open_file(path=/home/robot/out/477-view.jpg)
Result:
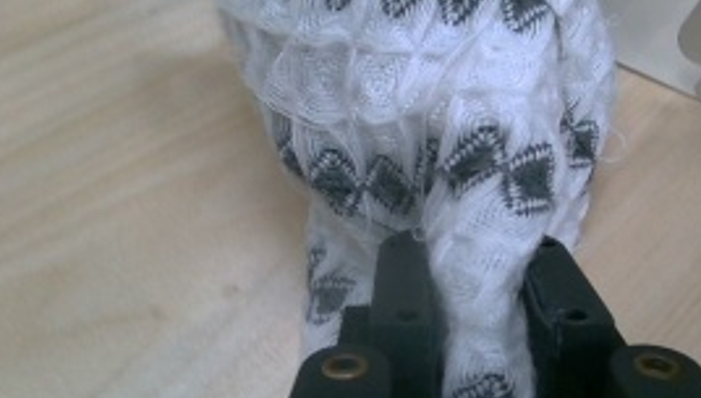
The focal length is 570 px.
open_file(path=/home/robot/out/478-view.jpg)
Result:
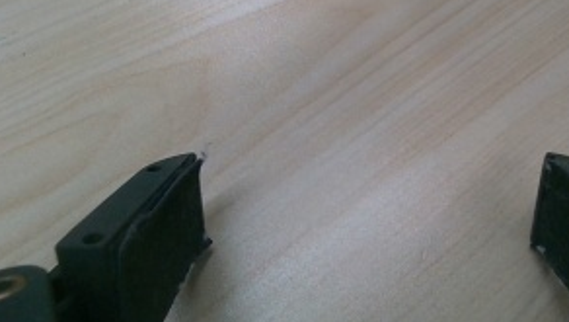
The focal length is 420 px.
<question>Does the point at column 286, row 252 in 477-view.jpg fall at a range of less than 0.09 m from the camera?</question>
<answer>No.</answer>
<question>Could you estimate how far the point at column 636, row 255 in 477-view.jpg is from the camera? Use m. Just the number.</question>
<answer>0.134</answer>
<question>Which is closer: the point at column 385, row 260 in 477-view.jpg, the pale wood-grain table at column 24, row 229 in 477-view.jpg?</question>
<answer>point at column 385, row 260 in 477-view.jpg</answer>
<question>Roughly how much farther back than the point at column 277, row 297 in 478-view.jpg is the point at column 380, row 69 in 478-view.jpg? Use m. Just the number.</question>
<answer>0.027</answer>
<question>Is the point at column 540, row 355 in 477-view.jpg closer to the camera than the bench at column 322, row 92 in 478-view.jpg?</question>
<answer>Yes.</answer>
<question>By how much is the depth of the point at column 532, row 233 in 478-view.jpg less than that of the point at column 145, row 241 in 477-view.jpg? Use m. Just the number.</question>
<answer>0.029</answer>
